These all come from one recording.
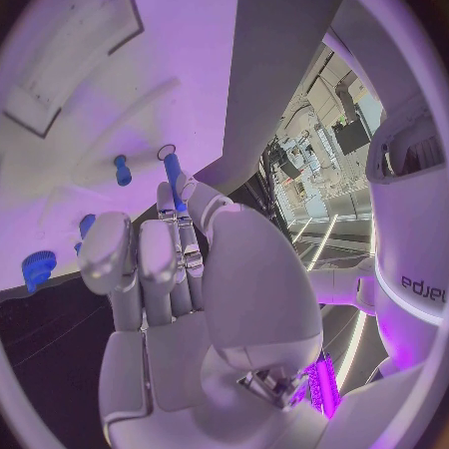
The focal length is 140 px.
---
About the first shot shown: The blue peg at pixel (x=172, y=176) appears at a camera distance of 12.9 cm.
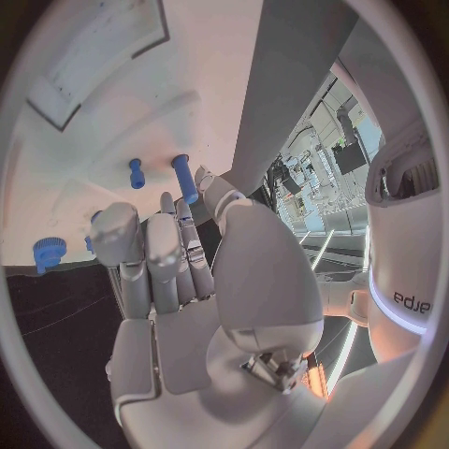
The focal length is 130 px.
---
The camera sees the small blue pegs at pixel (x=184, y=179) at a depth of 12.5 cm.
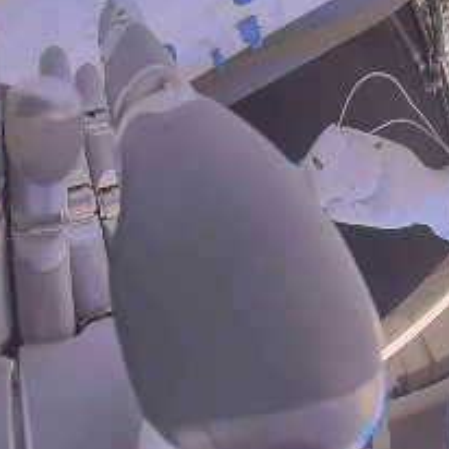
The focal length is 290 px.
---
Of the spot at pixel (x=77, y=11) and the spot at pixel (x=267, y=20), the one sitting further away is the spot at pixel (x=267, y=20).
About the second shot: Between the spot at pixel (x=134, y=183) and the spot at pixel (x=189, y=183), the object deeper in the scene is the spot at pixel (x=189, y=183).
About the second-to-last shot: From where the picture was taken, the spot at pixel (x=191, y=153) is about 14.0 cm away.
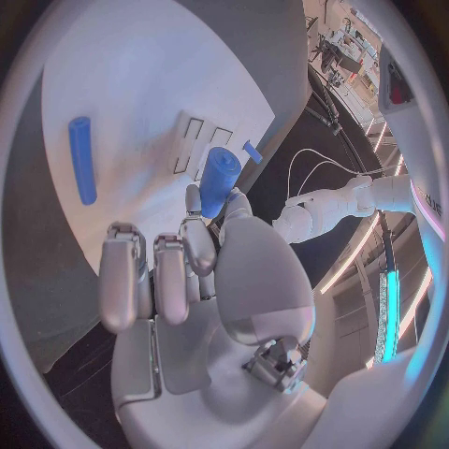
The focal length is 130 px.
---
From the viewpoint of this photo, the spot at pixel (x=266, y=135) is 32.0 cm away.
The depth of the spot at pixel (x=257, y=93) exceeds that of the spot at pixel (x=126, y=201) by 4.0 cm.
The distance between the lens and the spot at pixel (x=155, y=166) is 11.7 cm.
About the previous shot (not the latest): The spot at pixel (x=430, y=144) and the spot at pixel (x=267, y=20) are 69.3 cm apart.
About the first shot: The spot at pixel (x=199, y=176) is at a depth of 26.9 cm.
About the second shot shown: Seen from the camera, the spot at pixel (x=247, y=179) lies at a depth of 37.3 cm.
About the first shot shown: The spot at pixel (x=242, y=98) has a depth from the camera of 14.0 cm.
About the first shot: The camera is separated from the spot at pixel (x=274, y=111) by 20.4 cm.
